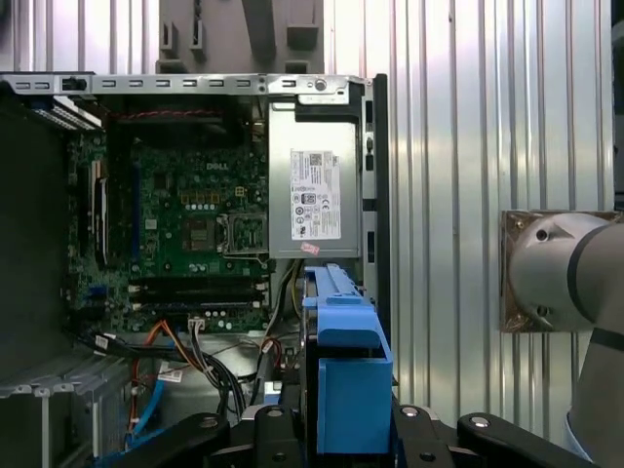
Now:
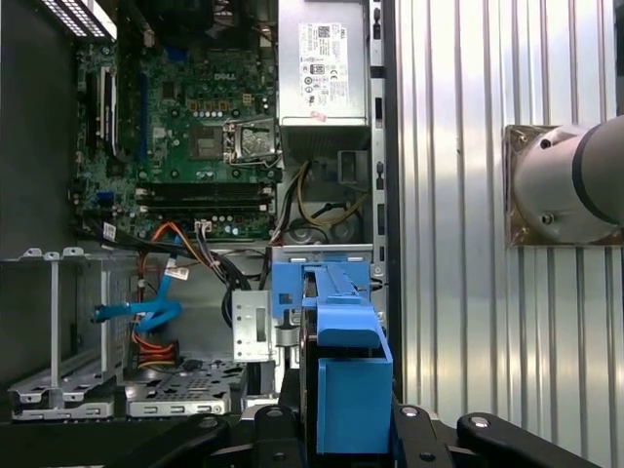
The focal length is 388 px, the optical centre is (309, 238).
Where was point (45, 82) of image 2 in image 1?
[34, 189]
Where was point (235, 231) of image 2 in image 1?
[229, 325]
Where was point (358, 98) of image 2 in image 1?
[350, 230]
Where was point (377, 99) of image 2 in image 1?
[369, 233]
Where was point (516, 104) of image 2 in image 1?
[513, 191]
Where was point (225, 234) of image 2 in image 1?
[219, 328]
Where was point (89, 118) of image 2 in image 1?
[80, 212]
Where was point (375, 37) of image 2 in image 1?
[368, 168]
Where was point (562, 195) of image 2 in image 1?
[556, 295]
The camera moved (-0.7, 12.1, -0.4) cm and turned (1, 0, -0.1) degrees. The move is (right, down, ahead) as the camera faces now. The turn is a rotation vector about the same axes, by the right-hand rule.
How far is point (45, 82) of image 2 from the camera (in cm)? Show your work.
Same point in image 1: (34, 189)
Lens distortion: small
With the camera's turn undone = (34, 189) rotated by (-1, 0, 0.1) degrees = (35, 195)
Shift in y = 195 - 82 = 113 px
Pixels from centre = 195 - 238 = -43 px
Depth = (focal length · move down - pixels from centre · move ahead) / shift = (388 · 12.1 - (-43) · (-0.4)) / 113 = (4694.8 - 17.2) / 113 = 4677.6 / 113 = 41.4 cm
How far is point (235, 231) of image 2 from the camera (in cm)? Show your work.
Same point in image 1: (229, 325)
Lens distortion: small
With the camera's turn undone = (229, 325) rotated by (-1, 0, 0.1) degrees = (229, 332)
Shift in y = 332 - 231 = 101 px
Pixels from centre = 332 - 238 = 94 px
Depth = (focal length · move down - pixels from centre · move ahead) / shift = (388 · 12.1 - 94 · (-0.4)) / 101 = (4694.8 - (-37.6)) / 101 = 4732.4 / 101 = 46.9 cm
